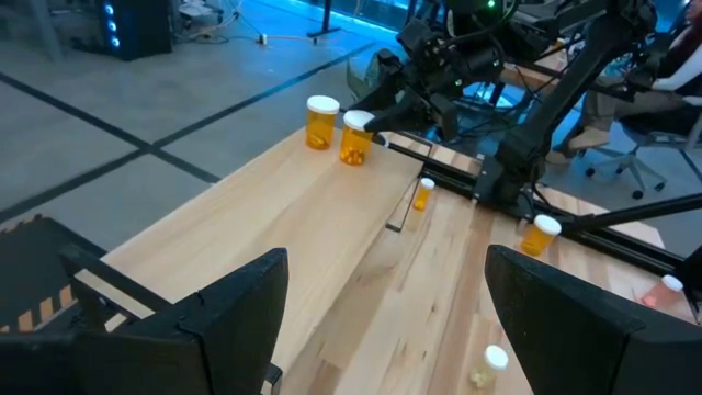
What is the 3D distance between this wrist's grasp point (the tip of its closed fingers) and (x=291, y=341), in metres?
0.209

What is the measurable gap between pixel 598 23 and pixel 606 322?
0.701m

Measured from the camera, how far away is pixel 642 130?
2.855 meters

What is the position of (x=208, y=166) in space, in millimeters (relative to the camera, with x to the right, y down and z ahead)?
(-852, -204, 2074)

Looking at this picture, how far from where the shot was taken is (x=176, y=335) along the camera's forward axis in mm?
58

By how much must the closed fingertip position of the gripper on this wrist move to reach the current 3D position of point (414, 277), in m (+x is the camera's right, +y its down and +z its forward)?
(0.085, 0.102, 0.456)

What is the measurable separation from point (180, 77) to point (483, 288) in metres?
3.092

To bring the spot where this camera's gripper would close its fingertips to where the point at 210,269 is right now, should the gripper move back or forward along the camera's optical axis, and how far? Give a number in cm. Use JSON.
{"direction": "forward", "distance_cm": 21.5}

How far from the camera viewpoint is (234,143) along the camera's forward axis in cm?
230.9

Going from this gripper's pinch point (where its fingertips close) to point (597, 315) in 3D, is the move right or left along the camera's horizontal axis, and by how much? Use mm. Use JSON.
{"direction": "right", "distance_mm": 34}

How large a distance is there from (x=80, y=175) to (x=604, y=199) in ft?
11.252

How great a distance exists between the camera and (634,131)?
288.9cm

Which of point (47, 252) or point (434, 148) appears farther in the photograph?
point (47, 252)

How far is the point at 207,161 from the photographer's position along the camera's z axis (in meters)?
2.100

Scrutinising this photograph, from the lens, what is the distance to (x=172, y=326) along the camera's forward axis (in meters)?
0.060

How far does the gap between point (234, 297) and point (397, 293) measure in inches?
19.10

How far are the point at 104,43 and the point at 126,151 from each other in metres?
1.560

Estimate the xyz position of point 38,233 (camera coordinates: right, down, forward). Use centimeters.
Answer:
(-133.4, 13.6, 148.5)

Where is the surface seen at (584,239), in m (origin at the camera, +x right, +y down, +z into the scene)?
(0.466, 0.078, 0.715)

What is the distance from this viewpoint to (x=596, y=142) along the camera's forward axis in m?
2.851

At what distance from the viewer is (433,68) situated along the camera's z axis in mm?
443

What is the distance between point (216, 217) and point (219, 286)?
321 mm

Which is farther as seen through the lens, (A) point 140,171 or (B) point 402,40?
(A) point 140,171

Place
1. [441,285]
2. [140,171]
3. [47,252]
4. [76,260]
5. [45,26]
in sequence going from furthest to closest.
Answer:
[45,26]
[140,171]
[47,252]
[441,285]
[76,260]

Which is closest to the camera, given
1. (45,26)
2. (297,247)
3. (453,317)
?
(297,247)

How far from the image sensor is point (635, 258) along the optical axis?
2.283ft

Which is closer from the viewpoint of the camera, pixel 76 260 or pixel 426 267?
pixel 76 260
